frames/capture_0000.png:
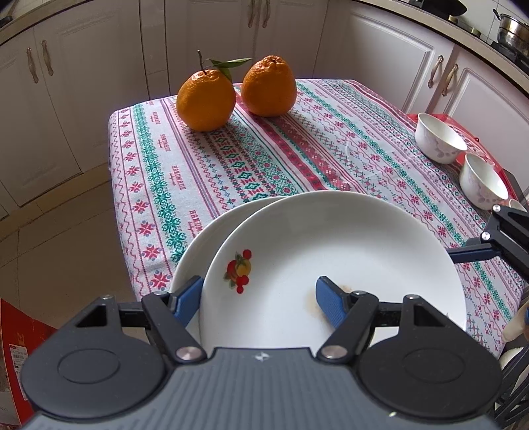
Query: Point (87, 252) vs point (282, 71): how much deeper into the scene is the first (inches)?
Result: 19 inches
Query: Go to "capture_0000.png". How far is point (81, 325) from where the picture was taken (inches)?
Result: 3 inches
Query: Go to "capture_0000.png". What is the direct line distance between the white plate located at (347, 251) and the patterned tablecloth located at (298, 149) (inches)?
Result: 7 inches
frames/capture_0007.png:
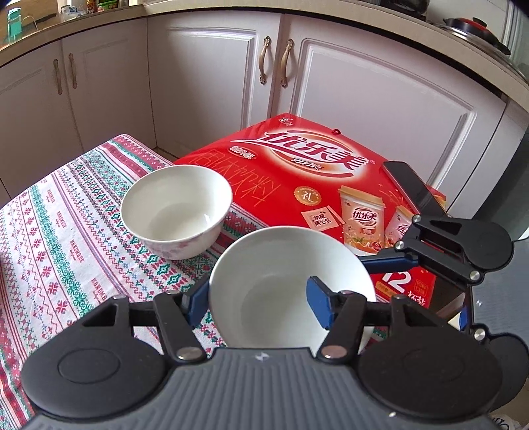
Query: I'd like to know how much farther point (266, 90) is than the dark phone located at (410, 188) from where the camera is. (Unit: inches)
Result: 10 inches
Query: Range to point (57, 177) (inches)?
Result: 12 inches
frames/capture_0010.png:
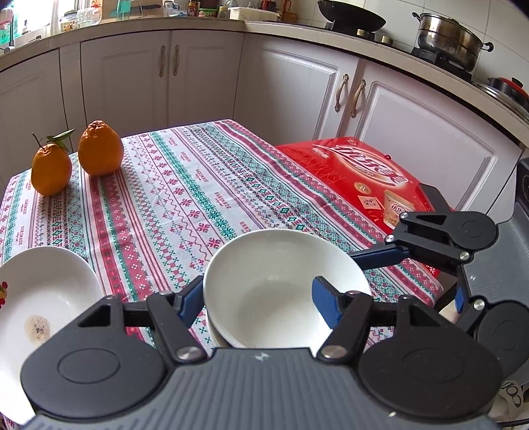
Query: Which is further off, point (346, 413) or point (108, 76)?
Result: point (108, 76)
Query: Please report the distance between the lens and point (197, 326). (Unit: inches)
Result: 8 inches
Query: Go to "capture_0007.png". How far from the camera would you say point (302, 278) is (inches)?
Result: 7 inches
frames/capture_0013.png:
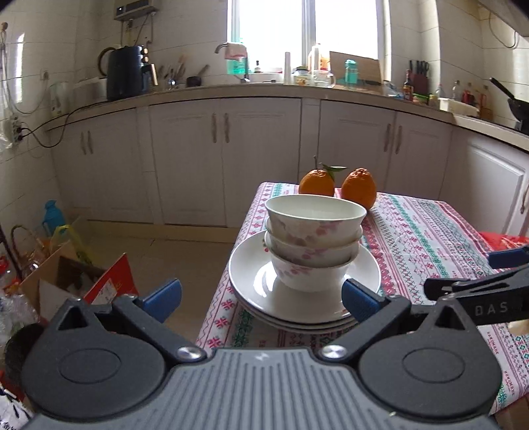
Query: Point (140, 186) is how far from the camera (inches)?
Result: 50 inches
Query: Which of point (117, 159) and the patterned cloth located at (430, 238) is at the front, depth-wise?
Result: the patterned cloth located at (430, 238)
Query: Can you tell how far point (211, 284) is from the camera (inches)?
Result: 44 inches
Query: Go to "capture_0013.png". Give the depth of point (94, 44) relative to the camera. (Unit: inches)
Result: 46 inches
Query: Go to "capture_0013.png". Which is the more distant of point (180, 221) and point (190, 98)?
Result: point (180, 221)
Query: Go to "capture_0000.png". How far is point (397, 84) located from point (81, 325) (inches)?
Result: 43 inches
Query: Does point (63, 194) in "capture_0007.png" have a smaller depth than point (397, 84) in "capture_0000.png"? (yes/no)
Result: yes
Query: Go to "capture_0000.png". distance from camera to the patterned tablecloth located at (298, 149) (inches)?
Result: 12 inches
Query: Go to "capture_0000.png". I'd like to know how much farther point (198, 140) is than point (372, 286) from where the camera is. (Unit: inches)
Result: 5 inches
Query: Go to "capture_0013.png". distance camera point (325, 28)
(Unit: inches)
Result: 49 inches
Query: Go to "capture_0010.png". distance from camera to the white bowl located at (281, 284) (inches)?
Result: 7 inches
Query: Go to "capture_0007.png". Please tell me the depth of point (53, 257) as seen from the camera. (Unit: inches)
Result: 8 inches
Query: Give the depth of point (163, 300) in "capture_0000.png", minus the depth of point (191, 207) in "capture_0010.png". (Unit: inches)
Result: -9 inches
